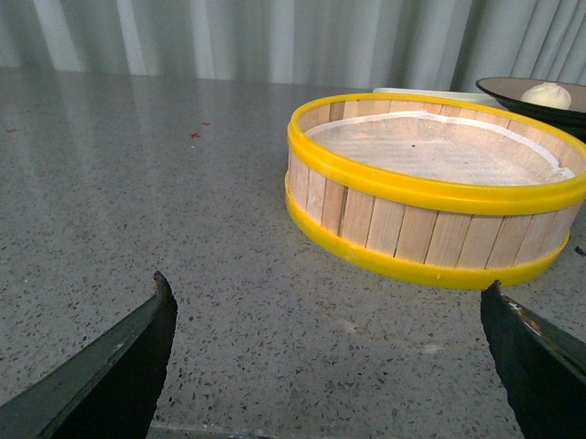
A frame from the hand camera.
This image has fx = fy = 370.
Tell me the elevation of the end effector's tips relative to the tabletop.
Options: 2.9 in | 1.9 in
2.9 in
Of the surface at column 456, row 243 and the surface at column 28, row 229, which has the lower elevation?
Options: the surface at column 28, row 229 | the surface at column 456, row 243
the surface at column 28, row 229
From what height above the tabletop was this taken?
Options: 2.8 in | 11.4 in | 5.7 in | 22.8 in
5.7 in
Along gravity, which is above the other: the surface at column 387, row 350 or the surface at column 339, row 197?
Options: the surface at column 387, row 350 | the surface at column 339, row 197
the surface at column 339, row 197
